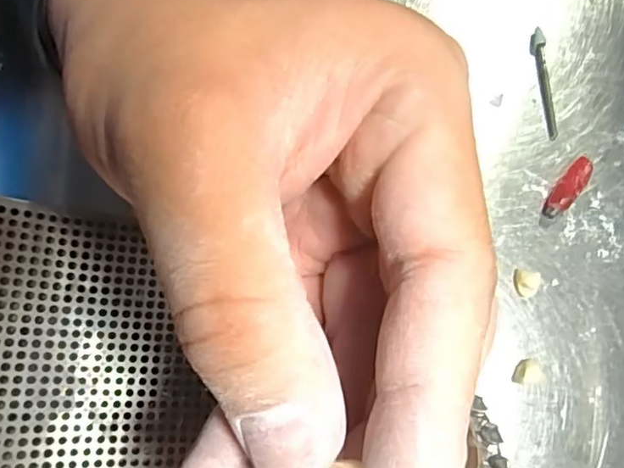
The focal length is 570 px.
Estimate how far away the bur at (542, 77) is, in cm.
22.0
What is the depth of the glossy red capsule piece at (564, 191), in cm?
21.0
